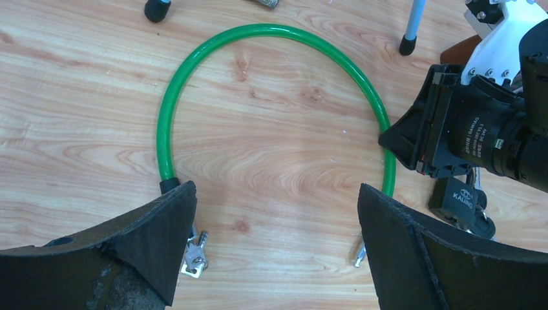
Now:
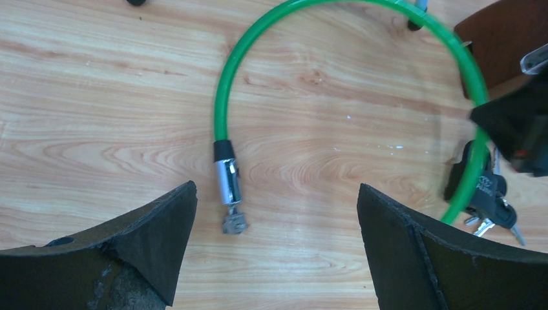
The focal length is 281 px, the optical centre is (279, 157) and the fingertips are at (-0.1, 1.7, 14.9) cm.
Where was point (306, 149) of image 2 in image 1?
[305, 159]
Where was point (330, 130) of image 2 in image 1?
[327, 142]
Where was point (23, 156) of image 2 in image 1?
[44, 156]
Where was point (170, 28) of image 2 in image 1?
[185, 43]
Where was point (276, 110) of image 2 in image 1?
[278, 122]
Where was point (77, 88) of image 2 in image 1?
[98, 95]
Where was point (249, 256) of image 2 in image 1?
[249, 256]
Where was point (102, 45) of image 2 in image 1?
[122, 57]
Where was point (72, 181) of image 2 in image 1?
[88, 181]
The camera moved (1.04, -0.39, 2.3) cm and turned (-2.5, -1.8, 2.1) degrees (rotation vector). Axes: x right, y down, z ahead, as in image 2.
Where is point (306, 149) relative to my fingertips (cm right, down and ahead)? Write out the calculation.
Same point in image 1: (305, 159)
Lens distortion: small
Corrected for the turn = (305, 159) rotated by (2.5, 1.8, -2.1) degrees = (314, 146)
Disparity in x = 314 - 306 = 8 px, too small to triangulate
Depth by eye ≈ 28.9 cm
Right of the camera = (x - centre x) * depth / focal length = (306 - 279) * 28.9 / 281 = 2.8 cm
Down from the camera = (y - centre y) * depth / focal length = (149 - 157) * 28.9 / 281 = -0.8 cm
Offset = (right, down, depth) - fingertips = (2.8, -0.8, 28.9) - (-0.1, 1.7, 14.9) = (2.9, -2.5, 14.0) cm
If I closed now, would that point be between the fingertips? no
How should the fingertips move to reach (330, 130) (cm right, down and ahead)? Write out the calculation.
Same point in image 1: (327, 142)
Lens distortion: small
Corrected for the turn = (327, 142) rotated by (2.5, 1.8, -2.1) degrees = (336, 128)
Disparity in x = 336 - 330 = 6 px, too small to triangulate
Depth by eye ≈ 29.9 cm
Right of the camera = (x - centre x) * depth / focal length = (330 - 279) * 29.9 / 281 = 5.4 cm
Down from the camera = (y - centre y) * depth / focal length = (130 - 157) * 29.9 / 281 = -2.9 cm
Offset = (right, down, depth) - fingertips = (5.4, -2.9, 29.9) - (-0.1, 1.7, 14.9) = (5.5, -4.6, 15.0) cm
If I closed now, would that point be between the fingertips? no
